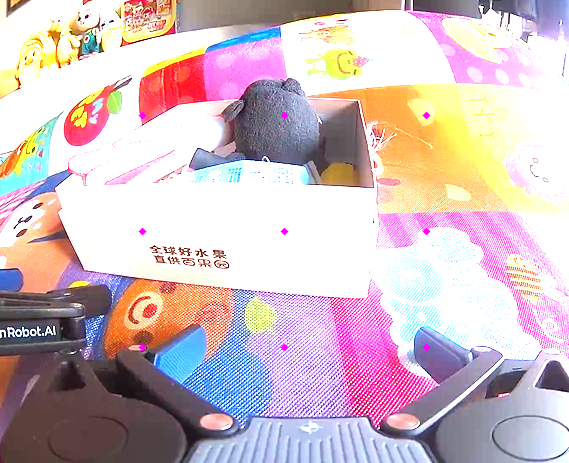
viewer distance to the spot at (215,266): 17.4 cm.
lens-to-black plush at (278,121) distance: 23.5 cm.
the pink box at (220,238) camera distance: 16.2 cm.
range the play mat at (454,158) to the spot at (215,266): 28.2 cm.
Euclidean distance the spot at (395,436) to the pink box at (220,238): 13.0 cm.
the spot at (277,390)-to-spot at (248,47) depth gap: 22.0 cm.
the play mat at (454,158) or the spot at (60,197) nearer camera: The spot at (60,197).
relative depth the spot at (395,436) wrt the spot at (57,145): -35.6 cm.
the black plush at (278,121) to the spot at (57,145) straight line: 40.8 cm.
